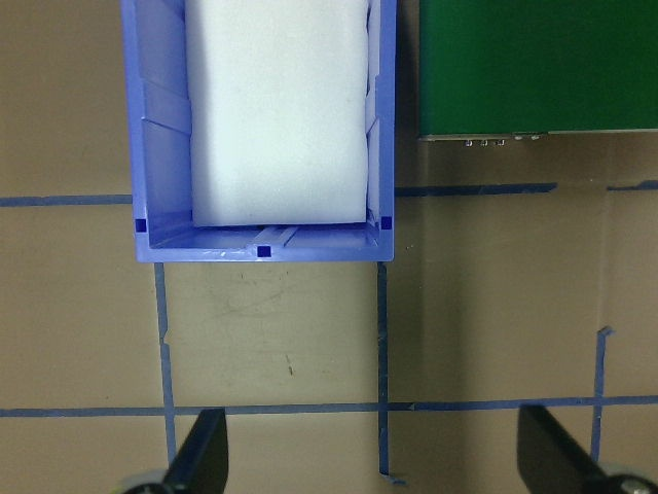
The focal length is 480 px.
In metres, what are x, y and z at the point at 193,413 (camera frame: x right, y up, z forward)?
(-0.157, -0.187, 0.537)

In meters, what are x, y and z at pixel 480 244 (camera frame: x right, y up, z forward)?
(0.156, 0.003, 0.502)

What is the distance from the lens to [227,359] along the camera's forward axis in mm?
527

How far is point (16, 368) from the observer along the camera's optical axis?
53.4cm

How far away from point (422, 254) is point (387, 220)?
15.5 cm

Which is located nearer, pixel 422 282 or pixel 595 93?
pixel 595 93

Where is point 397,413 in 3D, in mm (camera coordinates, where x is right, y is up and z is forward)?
(72, -185, 531)

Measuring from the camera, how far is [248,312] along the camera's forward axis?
0.519 m

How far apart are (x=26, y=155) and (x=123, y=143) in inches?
4.17

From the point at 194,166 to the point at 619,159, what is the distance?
1.405 ft

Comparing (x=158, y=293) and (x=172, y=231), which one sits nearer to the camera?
(x=172, y=231)

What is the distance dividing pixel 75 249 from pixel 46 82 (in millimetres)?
174

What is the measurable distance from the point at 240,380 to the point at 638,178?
0.474 meters

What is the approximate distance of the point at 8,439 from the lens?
0.547 m

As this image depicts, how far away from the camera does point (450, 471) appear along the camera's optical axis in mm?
540

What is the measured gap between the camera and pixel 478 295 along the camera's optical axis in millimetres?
510

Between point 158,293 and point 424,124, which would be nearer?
point 424,124

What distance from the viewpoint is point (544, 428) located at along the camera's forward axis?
12.4cm

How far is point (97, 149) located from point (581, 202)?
0.507m

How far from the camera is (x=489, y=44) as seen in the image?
0.408 metres

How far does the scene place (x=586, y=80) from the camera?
411mm
